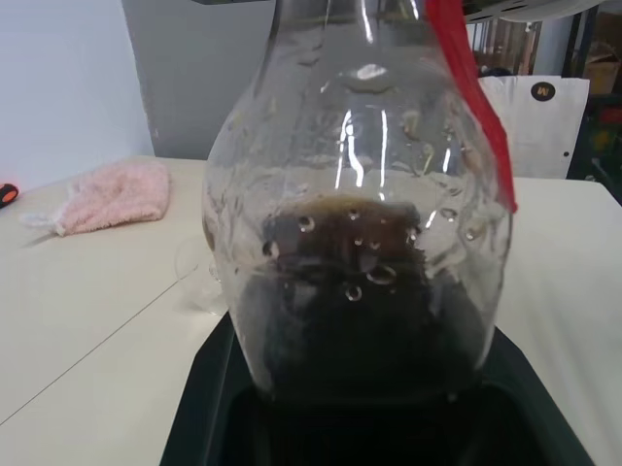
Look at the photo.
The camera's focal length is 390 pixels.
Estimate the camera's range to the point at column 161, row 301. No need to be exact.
About 303 mm.
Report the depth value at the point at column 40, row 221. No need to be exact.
About 445 mm from the camera.
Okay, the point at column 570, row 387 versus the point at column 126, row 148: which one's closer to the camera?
The point at column 570, row 387 is closest.
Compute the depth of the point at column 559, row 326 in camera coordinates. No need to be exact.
I'd say 249 mm.
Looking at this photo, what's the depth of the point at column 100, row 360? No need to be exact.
Close to 249 mm.
